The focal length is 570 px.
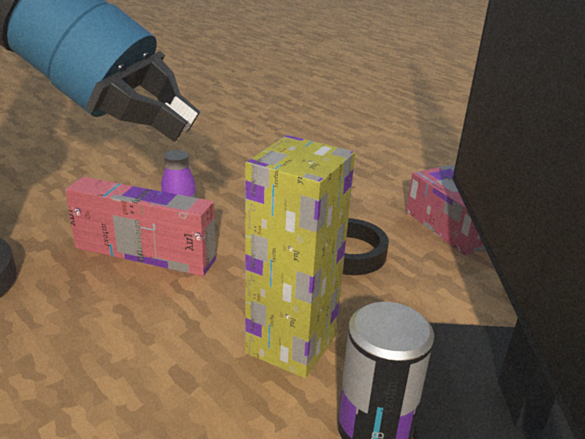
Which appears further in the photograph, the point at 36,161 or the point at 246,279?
the point at 36,161

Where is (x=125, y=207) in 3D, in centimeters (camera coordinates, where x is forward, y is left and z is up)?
(67.6, 19.7, 1.4)

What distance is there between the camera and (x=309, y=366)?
1.835 feet

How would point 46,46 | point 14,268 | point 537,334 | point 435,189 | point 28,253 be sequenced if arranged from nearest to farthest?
point 46,46 → point 537,334 → point 14,268 → point 28,253 → point 435,189

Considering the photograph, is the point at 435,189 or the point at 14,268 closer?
the point at 14,268

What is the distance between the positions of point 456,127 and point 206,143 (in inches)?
19.83

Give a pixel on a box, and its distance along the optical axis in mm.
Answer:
[142, 224], 682 mm

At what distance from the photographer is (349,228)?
77.7cm

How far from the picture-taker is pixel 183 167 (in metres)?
0.695

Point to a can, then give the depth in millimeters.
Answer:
(384, 372), 428 millimeters

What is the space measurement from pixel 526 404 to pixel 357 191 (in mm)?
469

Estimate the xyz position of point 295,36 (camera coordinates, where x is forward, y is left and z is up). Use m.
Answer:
(1.777, -0.010, 0.567)

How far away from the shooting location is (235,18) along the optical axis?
6.429ft

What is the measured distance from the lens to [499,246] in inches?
21.27

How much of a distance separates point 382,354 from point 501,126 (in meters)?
0.264

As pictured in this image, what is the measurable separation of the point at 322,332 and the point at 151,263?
254mm

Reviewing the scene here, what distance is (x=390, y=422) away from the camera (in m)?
0.455

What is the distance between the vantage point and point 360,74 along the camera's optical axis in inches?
57.00

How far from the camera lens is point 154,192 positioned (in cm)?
69.1
